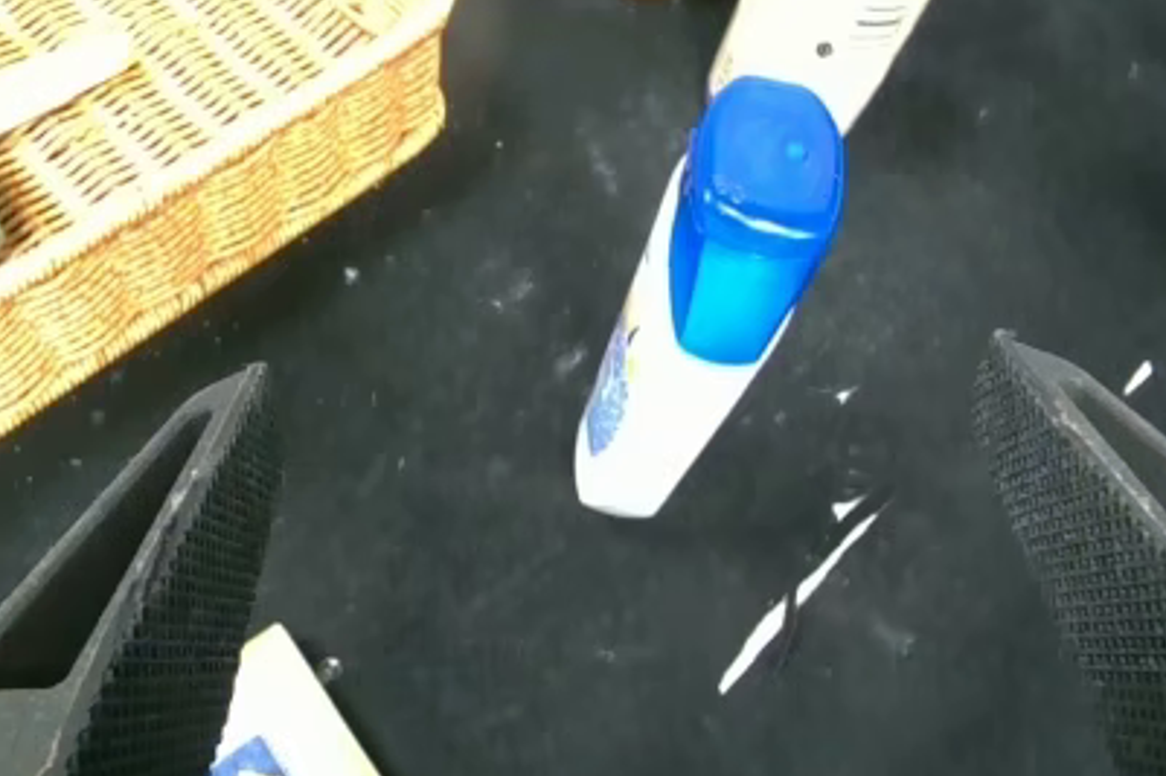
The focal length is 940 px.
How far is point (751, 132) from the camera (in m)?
0.20
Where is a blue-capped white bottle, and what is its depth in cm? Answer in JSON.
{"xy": [748, 219], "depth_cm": 18.8}
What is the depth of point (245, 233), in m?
0.33
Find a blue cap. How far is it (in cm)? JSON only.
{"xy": [766, 161], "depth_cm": 19.4}
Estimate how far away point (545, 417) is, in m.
0.34
